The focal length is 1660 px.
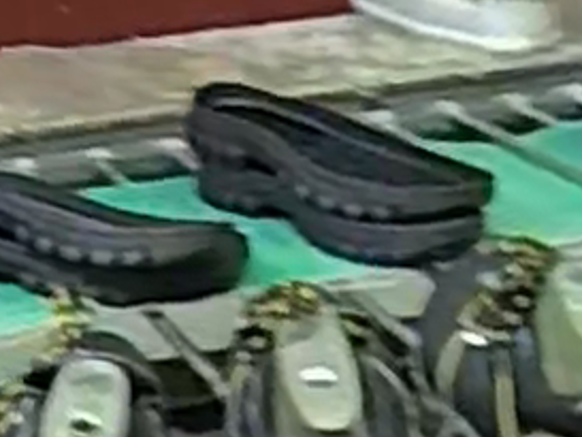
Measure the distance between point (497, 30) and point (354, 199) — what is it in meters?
0.621

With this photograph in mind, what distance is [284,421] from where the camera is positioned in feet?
2.602

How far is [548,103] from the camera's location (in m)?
1.766

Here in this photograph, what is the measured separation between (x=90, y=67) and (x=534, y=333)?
0.876 meters

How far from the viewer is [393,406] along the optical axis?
0.999 m

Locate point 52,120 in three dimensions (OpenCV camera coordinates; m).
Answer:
(-0.229, -0.094, 1.584)

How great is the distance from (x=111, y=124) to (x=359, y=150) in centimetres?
33.6

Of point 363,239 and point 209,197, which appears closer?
point 363,239

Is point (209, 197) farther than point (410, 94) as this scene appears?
No

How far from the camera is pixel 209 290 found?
1192 mm

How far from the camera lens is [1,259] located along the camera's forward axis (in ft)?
3.922

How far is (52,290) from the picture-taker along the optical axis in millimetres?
1186

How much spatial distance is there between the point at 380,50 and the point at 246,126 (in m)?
0.474

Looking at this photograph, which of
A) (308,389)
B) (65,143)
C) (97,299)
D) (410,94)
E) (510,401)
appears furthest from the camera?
(410,94)

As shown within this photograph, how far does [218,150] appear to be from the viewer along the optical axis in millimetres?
1407

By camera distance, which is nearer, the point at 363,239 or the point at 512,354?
the point at 512,354

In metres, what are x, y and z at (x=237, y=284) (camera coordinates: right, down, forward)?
(-0.039, 0.048, 1.223)

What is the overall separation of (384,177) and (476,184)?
84 millimetres

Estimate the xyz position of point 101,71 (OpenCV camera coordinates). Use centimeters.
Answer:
(-19.3, -15.1, 169.1)

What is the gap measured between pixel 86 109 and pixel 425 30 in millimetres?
435

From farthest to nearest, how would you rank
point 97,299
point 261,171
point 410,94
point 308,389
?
point 410,94, point 261,171, point 97,299, point 308,389

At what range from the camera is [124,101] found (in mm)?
1623

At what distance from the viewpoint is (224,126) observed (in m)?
1.406
